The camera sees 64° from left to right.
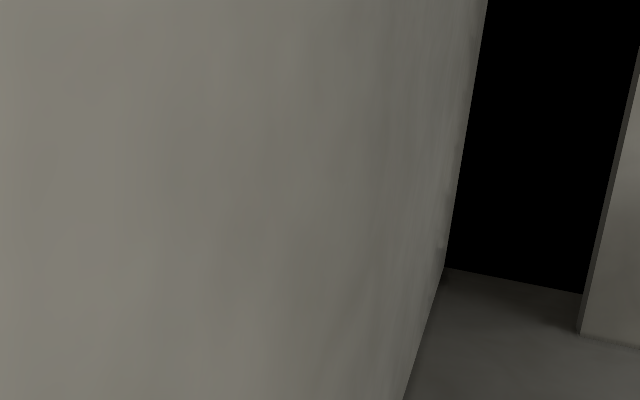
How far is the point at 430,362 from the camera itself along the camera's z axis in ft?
8.26

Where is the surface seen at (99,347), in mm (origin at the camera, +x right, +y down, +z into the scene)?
(-105, 70, 245)

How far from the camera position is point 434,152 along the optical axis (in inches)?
66.90

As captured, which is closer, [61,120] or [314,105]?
[61,120]

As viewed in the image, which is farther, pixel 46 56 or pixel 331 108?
pixel 331 108

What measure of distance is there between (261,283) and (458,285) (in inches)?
134.20

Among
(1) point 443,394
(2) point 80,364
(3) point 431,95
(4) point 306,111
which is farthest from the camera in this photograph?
(1) point 443,394

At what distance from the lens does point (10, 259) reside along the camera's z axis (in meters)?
0.19

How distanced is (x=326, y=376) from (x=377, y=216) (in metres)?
0.29

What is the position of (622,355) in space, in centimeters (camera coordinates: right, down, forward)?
(165.3, 85.0, 282.2)

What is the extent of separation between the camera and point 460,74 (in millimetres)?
2246

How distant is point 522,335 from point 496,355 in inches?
14.40

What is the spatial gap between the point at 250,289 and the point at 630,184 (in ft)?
9.69

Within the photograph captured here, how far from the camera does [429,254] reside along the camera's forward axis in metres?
2.27

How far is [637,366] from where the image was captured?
2713mm

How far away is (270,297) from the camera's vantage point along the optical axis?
0.46 metres

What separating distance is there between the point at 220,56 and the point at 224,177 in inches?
3.02

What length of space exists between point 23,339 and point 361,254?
25.20 inches

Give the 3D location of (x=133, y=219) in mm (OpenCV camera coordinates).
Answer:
(-92, 10, 254)

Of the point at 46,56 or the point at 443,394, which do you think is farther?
the point at 443,394

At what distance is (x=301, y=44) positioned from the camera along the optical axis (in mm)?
426

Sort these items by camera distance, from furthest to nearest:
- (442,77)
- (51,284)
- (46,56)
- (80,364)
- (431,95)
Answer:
(442,77)
(431,95)
(80,364)
(51,284)
(46,56)

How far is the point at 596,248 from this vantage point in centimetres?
296.1
